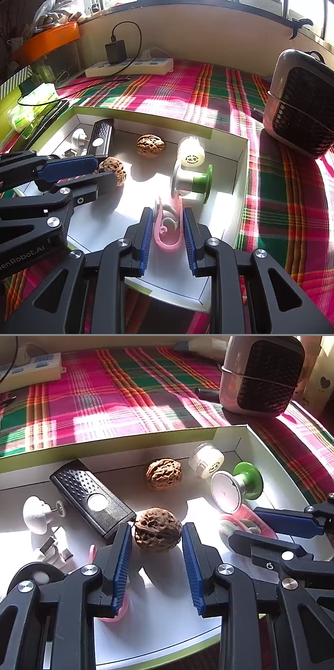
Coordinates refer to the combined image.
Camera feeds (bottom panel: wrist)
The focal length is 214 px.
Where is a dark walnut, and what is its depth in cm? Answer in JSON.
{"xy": [157, 530], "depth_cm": 11.1}
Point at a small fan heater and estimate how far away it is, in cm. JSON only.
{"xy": [260, 374], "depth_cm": 22.1}
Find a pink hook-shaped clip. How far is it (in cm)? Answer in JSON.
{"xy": [243, 520], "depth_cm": 14.9}
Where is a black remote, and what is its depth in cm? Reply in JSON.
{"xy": [90, 497], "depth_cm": 13.5}
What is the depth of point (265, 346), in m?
0.194
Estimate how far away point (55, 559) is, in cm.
11.9
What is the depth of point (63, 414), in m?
0.226
